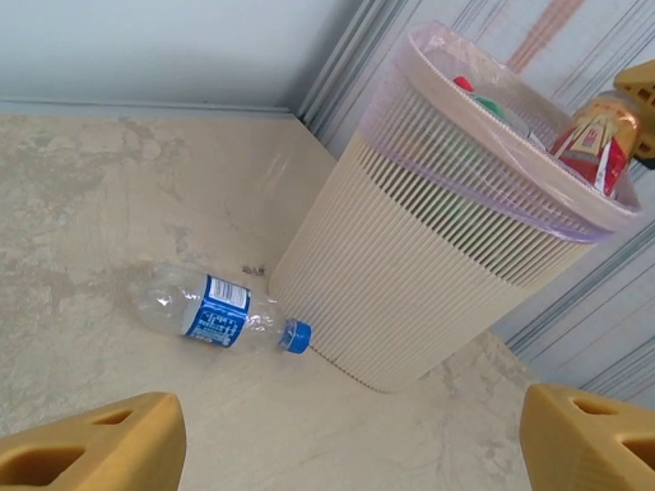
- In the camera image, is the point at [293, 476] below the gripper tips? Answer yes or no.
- Yes.
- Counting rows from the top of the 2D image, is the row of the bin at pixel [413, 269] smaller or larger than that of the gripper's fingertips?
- Smaller.
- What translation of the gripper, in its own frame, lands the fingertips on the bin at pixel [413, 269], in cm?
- 5.7 centimeters right, 14.9 centimeters down, 30.1 centimeters forward.
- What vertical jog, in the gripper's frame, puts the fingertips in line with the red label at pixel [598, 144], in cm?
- 4.0 centimeters down.
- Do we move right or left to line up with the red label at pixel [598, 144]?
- Right.
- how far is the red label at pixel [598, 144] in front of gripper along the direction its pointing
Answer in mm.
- Around 310 millimeters.
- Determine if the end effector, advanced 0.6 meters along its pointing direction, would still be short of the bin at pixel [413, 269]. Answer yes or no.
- No.
